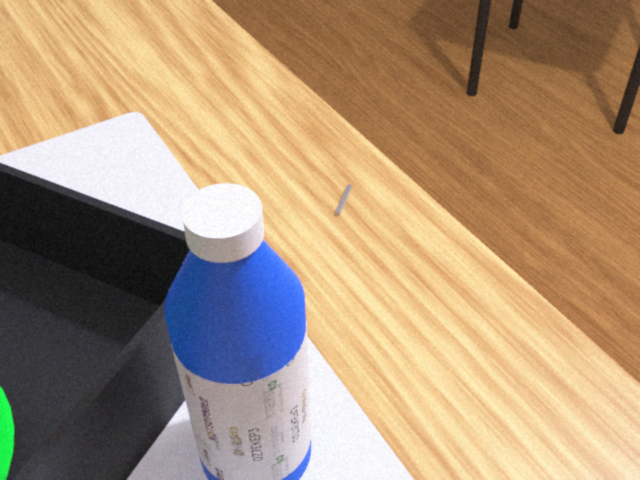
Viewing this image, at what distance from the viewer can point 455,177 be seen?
178.8cm

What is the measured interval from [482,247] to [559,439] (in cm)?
14.7

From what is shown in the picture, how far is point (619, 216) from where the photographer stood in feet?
5.537

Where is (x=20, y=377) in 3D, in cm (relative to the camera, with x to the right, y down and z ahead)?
(-17.3, 7.9, 44.3)

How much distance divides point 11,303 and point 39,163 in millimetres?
143

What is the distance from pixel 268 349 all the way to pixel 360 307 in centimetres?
18.0

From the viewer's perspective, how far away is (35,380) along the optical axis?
44.1 centimetres

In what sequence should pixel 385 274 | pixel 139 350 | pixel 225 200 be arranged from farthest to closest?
pixel 385 274
pixel 139 350
pixel 225 200

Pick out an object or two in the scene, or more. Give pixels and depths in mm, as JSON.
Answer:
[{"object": "bottle", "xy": [240, 342], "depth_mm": 302}]

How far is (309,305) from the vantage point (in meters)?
0.483

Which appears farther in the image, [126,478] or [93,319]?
[93,319]

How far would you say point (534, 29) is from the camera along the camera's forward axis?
2253 millimetres

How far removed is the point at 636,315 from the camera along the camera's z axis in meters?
1.491

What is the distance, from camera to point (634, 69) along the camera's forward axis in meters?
1.770

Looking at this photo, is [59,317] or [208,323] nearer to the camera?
[208,323]

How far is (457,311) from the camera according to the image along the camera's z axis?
0.478 meters

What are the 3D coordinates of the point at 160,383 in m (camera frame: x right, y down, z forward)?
(-0.083, 0.075, 0.400)

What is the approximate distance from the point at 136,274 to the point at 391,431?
7.05 inches
